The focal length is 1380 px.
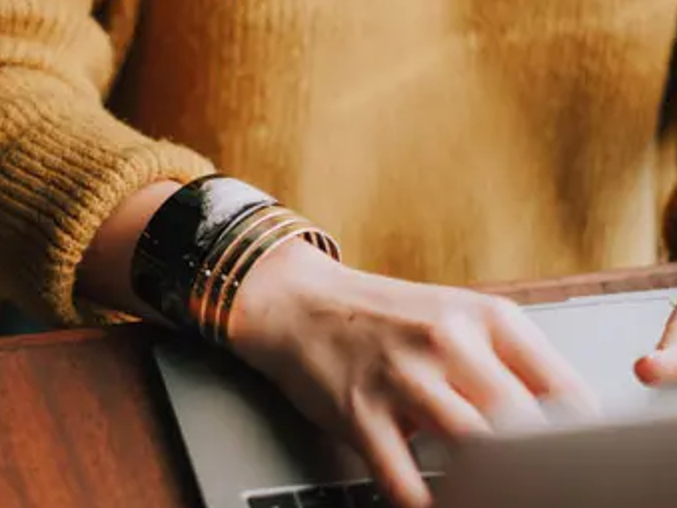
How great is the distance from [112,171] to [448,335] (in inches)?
7.9

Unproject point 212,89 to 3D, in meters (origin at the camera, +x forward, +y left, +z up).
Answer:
(0.93, 0.08, 0.11)

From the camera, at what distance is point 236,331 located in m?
0.66

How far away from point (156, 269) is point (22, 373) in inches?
3.5

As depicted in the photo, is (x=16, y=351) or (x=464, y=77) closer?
(x=16, y=351)

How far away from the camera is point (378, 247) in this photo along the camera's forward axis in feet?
3.39

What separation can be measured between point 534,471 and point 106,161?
0.39 metres

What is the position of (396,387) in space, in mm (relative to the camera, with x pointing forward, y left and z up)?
(614, -26, -59)

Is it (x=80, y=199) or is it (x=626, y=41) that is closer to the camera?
(x=80, y=199)

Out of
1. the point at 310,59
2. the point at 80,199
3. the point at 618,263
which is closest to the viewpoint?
the point at 80,199

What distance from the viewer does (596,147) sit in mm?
1051

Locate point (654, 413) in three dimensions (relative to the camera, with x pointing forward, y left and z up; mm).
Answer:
(379, -86, -43)

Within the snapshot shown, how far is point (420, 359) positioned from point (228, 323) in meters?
0.10

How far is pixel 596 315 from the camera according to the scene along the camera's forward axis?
2.36 feet

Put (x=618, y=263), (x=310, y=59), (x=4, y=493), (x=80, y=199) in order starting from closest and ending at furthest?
(x=4, y=493), (x=80, y=199), (x=310, y=59), (x=618, y=263)

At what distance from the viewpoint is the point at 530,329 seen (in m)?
0.63

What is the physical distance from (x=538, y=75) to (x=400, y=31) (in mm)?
117

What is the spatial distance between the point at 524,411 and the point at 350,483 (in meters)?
0.08

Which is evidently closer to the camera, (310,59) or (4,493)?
(4,493)

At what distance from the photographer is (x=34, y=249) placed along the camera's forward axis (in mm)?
714

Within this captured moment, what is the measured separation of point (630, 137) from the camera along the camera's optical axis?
41.5 inches

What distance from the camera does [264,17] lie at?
0.90 metres

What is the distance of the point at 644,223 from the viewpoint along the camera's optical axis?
3.68 ft
